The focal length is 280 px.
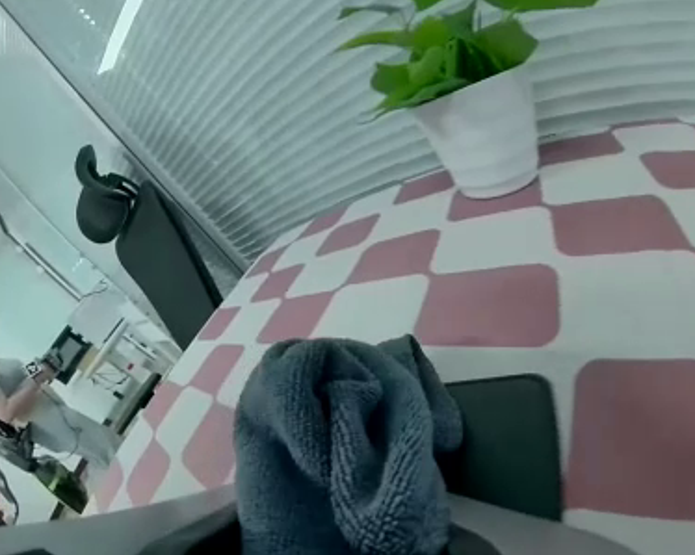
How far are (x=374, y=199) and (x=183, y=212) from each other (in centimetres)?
49.7

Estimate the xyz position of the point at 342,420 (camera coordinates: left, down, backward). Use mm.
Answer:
(1, 35, -63)

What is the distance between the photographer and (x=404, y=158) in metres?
0.401

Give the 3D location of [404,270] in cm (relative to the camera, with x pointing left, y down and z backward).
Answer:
(-4.7, -0.7, -23.2)

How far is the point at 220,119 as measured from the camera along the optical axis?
456 millimetres

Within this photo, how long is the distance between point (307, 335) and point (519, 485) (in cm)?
18.8

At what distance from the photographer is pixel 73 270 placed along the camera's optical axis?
139.2 centimetres

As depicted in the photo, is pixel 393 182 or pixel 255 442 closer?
pixel 255 442

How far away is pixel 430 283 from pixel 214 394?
223 mm

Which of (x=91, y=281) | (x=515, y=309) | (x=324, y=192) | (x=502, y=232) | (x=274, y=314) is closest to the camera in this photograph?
(x=515, y=309)

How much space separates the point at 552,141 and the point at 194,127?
569 mm

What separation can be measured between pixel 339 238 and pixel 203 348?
0.237 m

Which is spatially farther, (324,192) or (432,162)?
(324,192)

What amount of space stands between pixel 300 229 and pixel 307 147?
0.455 ft

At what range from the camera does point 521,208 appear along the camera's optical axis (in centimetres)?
21.1

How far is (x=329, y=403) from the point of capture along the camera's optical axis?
0.067 metres

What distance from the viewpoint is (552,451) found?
74mm

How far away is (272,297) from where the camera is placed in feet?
1.115

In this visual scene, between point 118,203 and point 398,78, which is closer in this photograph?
point 398,78

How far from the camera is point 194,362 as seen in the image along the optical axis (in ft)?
1.065

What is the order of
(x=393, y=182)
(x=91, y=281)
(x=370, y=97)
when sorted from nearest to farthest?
1. (x=370, y=97)
2. (x=393, y=182)
3. (x=91, y=281)

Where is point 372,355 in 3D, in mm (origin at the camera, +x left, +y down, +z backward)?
(-8, 23, -80)

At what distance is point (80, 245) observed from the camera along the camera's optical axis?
1.062 meters
